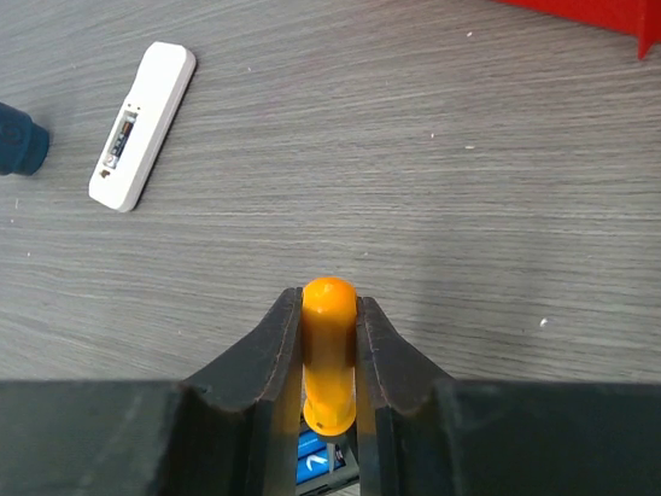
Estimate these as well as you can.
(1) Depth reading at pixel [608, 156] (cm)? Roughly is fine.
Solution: 20 cm
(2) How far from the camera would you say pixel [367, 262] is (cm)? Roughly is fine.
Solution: 25 cm
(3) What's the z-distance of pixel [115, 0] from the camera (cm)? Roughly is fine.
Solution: 45 cm
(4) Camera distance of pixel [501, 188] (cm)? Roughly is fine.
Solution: 22 cm
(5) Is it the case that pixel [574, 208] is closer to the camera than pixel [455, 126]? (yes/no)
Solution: yes
